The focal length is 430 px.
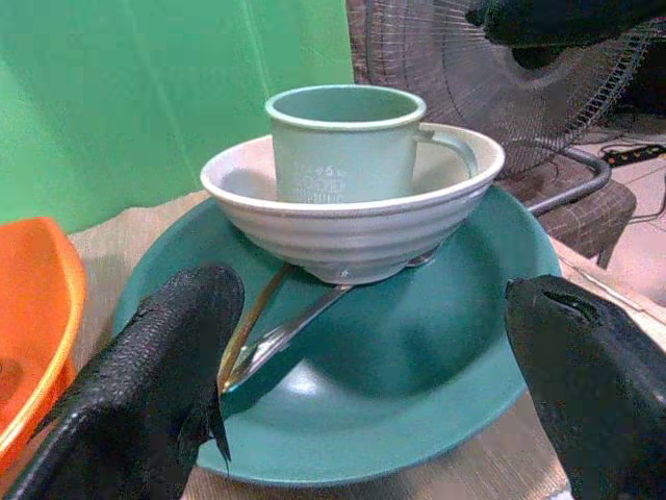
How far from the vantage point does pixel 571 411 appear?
0.075m

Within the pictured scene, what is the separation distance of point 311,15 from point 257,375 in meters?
0.285

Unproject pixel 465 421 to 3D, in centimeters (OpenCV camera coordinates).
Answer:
(4.6, 5.8, 15.0)

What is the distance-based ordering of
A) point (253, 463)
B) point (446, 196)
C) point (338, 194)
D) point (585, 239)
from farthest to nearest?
1. point (585, 239)
2. point (338, 194)
3. point (446, 196)
4. point (253, 463)

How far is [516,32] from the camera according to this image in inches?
4.98

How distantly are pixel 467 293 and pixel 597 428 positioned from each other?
152 millimetres

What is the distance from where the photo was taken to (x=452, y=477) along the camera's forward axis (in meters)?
0.161

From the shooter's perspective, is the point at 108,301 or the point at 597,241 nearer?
the point at 108,301

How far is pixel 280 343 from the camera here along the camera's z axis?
208 mm

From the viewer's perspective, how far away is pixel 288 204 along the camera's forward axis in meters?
0.167

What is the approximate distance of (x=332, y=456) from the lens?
149mm

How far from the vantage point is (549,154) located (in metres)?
0.715

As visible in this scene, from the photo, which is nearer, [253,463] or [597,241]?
[253,463]

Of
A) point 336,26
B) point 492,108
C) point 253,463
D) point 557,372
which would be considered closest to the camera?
point 557,372

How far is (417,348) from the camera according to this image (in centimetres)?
20.3

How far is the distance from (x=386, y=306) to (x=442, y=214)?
66mm

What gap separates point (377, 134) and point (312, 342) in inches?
4.15

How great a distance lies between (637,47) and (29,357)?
73.2cm

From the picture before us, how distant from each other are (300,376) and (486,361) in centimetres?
8.4

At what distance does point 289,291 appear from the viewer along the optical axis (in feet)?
0.772

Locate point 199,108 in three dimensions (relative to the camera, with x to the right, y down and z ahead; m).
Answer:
(-0.110, -0.117, 0.337)

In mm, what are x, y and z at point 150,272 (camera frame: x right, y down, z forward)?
(-104, 9, 237)
